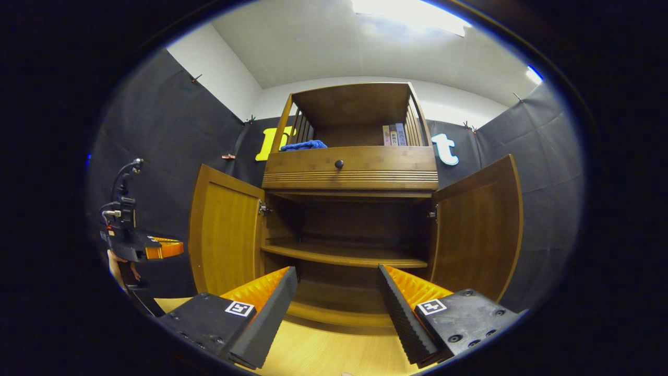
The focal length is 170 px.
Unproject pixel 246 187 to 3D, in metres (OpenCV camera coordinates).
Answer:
(-0.268, -0.016, 0.452)

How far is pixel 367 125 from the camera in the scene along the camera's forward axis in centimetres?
94.9

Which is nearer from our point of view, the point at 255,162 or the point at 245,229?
the point at 245,229

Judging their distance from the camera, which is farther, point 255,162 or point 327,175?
point 255,162

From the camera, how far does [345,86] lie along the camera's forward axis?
666mm

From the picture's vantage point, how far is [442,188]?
35.35 inches

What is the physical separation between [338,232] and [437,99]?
199.7cm

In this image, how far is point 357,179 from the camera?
47.6 cm

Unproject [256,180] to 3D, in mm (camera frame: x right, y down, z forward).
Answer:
(-549, -92, 1074)

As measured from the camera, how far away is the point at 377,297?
0.60 metres

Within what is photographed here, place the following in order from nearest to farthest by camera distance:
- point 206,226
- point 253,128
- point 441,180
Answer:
point 206,226 → point 441,180 → point 253,128

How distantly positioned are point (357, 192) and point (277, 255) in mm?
439

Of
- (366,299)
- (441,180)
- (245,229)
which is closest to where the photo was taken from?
(245,229)

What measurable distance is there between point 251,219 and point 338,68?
7.696 feet

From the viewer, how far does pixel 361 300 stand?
57.7 centimetres

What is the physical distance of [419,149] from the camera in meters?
0.45

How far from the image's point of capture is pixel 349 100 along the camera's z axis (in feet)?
2.48

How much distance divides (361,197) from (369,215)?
0.34m

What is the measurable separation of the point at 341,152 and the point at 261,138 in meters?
0.94

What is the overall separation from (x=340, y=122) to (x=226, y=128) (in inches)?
35.43

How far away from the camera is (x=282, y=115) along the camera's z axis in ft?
2.24

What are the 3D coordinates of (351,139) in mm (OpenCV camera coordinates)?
(98, -357, 946)

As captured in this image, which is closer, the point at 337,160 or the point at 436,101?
the point at 337,160
